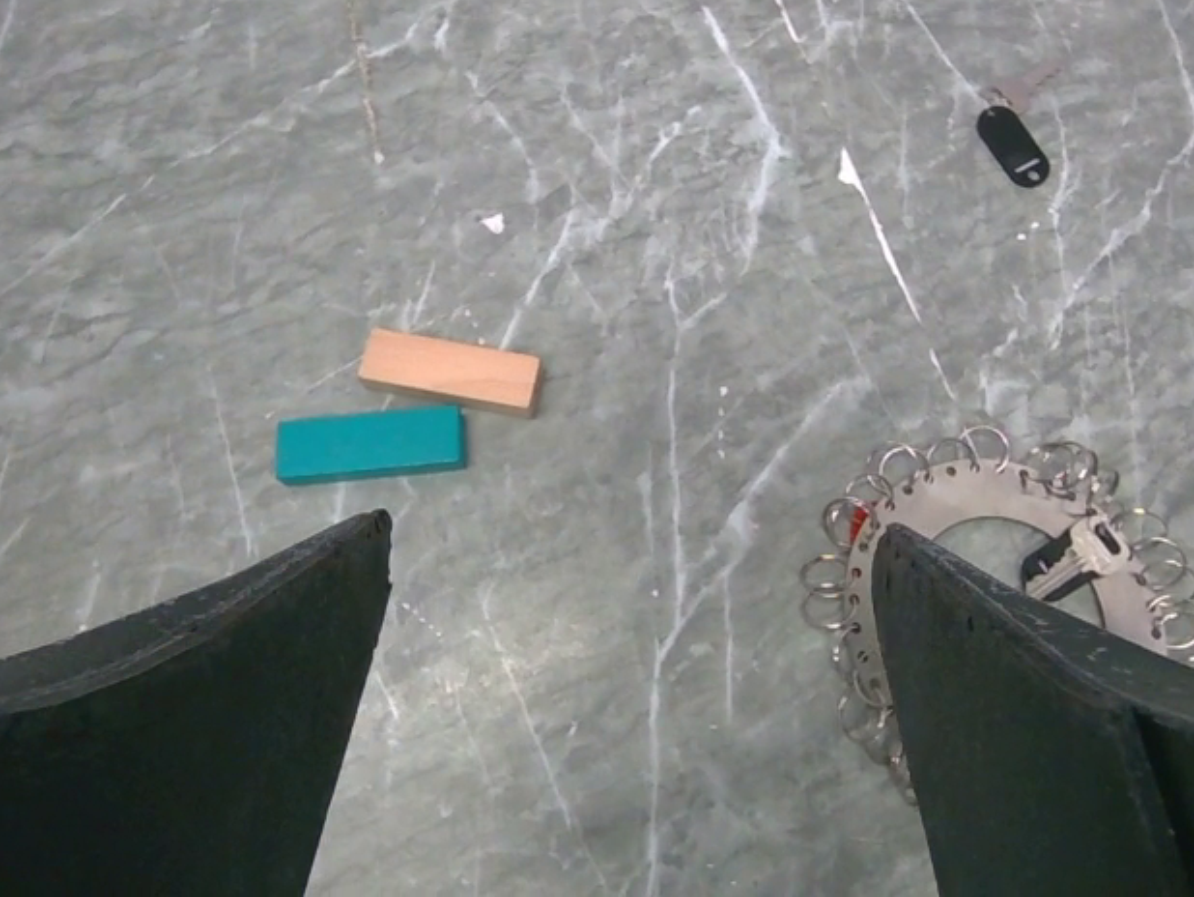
- Does the teal block seen at (348, 447) span more than 0.016m in width?
A: No B: Yes
- B
- Does the teal block seen at (348, 447) need moving right or left to be centred horizontally in the frame?
A: right B: left
- A
